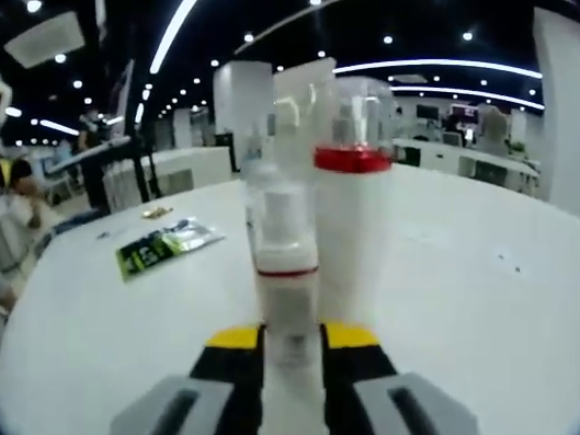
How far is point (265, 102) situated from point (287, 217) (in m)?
5.264

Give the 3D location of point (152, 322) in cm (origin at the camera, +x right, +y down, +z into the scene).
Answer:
(-12.8, 9.7, 17.0)

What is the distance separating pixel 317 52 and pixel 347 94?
5.467 m

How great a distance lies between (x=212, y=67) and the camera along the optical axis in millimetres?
4319

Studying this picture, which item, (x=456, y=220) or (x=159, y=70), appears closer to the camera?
(x=456, y=220)

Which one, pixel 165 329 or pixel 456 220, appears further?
pixel 456 220

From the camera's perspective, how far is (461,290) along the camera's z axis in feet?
0.584

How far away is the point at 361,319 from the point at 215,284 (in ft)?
0.491

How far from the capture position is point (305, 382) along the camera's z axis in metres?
0.122

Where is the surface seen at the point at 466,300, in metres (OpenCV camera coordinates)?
(0.171, 0.080, 0.164)

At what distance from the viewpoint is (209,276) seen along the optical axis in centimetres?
24.0

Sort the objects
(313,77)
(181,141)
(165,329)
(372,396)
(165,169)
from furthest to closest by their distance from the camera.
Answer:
(181,141)
(165,169)
(165,329)
(313,77)
(372,396)

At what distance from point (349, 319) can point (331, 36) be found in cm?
486.4

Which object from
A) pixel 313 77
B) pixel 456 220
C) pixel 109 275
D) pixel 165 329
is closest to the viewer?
pixel 313 77

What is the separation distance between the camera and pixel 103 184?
54.09 inches

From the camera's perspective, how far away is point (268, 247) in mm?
94

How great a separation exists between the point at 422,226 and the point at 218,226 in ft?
1.088

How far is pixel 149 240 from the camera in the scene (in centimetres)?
31.1

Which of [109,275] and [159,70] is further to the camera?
[159,70]

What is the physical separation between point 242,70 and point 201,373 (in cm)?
531.5

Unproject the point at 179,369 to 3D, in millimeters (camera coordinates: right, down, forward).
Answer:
(-82, 111, 127)

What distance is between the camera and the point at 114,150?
491mm

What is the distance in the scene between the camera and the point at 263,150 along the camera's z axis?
13.325ft
